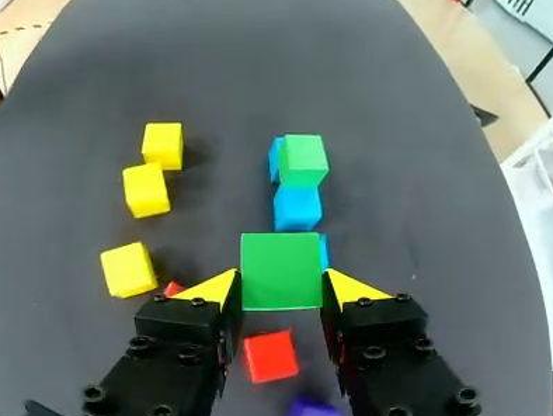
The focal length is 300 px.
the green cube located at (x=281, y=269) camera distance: 0.109 m
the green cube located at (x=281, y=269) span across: 0.033 m
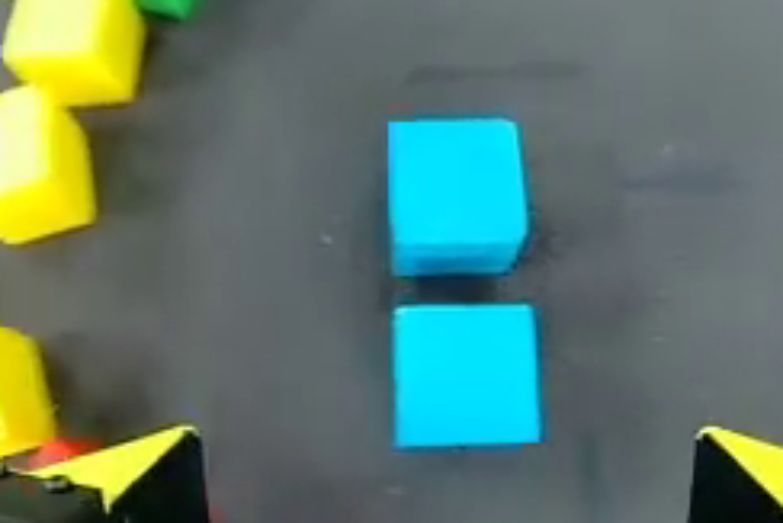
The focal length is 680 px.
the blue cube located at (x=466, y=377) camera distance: 0.139 m
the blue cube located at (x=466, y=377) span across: 0.030 m
